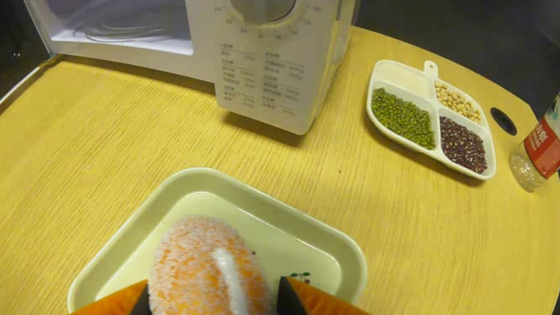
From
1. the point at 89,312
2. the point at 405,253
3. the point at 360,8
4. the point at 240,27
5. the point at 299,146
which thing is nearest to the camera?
the point at 89,312

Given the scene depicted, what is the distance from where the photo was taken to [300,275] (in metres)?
0.158

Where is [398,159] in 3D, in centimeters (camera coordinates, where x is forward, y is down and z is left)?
(22.9, 0.1, -10.8)

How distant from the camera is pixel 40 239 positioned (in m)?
0.137

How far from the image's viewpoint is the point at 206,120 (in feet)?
0.755

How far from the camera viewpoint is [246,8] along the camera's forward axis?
12.5 centimetres

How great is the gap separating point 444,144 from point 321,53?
16.8 centimetres

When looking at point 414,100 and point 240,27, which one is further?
point 414,100

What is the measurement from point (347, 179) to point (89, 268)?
199 mm

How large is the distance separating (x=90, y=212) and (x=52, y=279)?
0.223 ft

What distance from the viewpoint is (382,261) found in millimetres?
171

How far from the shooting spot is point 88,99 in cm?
23.3

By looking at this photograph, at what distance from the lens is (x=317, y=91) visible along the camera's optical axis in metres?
0.171

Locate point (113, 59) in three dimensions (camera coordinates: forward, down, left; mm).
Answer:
(243, -131, 178)

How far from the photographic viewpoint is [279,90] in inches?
6.99

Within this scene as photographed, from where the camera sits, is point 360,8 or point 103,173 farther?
point 360,8

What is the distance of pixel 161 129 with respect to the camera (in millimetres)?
218

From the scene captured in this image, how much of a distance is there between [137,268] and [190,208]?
6.1 centimetres

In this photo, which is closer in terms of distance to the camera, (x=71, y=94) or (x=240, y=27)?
(x=240, y=27)

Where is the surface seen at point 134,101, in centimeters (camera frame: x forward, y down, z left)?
(23.6, -6.7, 14.2)

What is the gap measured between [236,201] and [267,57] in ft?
0.365

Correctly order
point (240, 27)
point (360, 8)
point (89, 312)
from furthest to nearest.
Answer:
point (360, 8) → point (240, 27) → point (89, 312)

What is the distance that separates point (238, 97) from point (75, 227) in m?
0.168
